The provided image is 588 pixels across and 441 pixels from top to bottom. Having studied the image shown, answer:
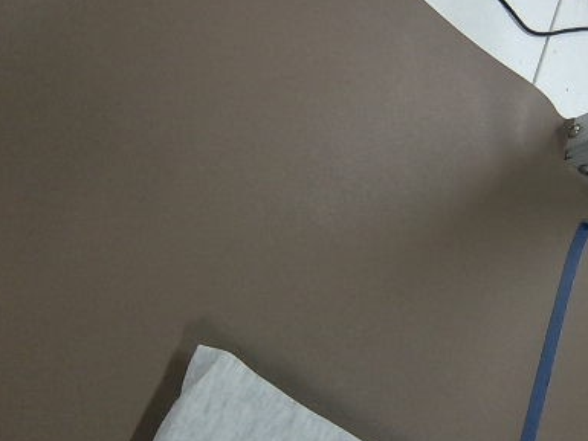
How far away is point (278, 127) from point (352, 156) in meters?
0.04

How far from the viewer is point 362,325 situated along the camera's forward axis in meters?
0.34

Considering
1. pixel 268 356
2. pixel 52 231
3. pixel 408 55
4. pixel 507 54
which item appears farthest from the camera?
pixel 507 54

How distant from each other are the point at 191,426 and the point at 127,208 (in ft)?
0.30

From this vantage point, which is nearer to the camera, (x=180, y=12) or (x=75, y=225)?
(x=75, y=225)

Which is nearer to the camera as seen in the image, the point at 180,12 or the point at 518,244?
the point at 180,12

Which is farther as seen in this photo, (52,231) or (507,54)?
(507,54)

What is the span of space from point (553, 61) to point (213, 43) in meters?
0.40

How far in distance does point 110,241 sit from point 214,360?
0.210 ft

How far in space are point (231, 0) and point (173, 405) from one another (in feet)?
0.62

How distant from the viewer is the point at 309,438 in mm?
311

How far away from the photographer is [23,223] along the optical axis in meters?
0.28

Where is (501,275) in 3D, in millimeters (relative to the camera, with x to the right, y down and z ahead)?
(115, 31, 389)

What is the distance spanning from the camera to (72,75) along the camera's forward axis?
0.988 feet

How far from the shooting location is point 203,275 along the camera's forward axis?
30.9 cm

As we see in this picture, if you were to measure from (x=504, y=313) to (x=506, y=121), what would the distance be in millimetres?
117

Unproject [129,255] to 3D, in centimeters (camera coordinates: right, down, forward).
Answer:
(-6.6, 1.4, 29.6)

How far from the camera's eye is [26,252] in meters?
0.28

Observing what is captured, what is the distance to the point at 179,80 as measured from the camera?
0.32m

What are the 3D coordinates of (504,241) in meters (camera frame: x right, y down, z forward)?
(0.119, 0.012, 0.396)

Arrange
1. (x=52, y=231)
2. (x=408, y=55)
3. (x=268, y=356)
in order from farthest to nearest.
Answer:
1. (x=408, y=55)
2. (x=268, y=356)
3. (x=52, y=231)

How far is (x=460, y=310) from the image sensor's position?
370mm

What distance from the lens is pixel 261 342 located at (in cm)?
31.4
